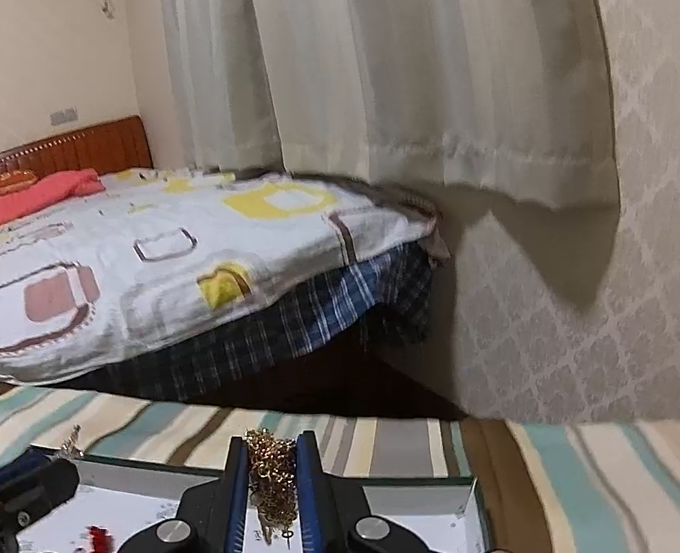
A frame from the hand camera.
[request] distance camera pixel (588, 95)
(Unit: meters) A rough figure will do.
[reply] approx. 0.49 m
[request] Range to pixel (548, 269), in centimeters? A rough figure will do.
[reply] approx. 69 cm
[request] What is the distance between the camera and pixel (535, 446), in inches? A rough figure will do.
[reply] approx. 12 in
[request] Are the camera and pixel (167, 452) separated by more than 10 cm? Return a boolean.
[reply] true
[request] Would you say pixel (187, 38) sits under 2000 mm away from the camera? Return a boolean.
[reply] true
